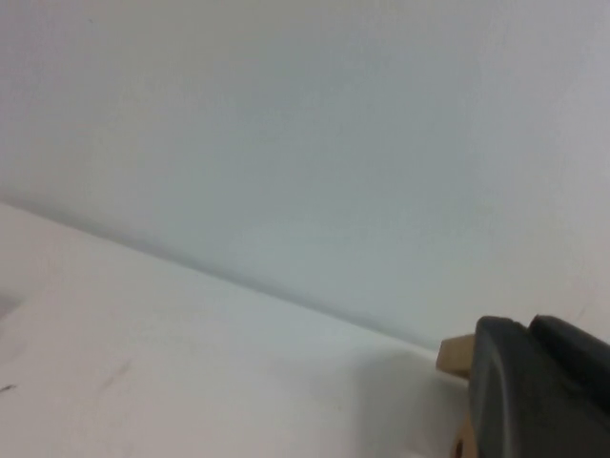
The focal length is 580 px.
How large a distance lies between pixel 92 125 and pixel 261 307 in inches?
12.59

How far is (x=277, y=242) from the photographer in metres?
0.79

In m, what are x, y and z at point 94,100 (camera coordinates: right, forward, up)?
(-0.256, 0.722, 0.175)

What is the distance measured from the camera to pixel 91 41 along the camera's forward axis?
688mm

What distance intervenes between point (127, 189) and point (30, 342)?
0.27 m

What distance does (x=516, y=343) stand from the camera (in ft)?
0.32

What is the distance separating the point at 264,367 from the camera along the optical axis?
66.2cm

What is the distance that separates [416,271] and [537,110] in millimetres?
257

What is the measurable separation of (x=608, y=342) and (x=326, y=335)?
39.0 centimetres

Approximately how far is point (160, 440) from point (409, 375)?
0.35 m

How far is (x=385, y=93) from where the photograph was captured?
67.9 cm

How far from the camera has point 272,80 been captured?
68.2 centimetres

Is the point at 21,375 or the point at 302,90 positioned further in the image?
the point at 302,90

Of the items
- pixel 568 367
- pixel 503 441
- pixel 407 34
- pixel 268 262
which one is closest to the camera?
pixel 503 441

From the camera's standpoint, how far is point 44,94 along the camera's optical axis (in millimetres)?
727

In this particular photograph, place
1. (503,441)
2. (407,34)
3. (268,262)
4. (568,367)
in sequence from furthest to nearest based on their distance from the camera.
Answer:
(268,262) → (407,34) → (568,367) → (503,441)

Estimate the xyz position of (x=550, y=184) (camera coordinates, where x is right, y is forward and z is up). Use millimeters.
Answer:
(306, 718, 70)

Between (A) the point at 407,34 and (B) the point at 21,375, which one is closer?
(B) the point at 21,375

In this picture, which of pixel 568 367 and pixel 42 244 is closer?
pixel 568 367

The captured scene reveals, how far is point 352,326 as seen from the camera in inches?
32.20

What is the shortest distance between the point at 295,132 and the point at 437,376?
370 millimetres

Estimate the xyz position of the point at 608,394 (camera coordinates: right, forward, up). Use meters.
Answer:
(0.045, 0.085, -0.022)

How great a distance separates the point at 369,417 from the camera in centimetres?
64.2
